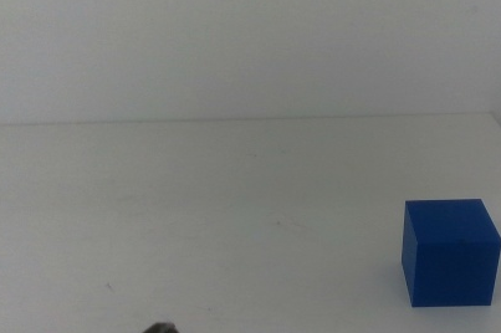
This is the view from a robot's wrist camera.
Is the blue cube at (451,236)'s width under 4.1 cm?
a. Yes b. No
b

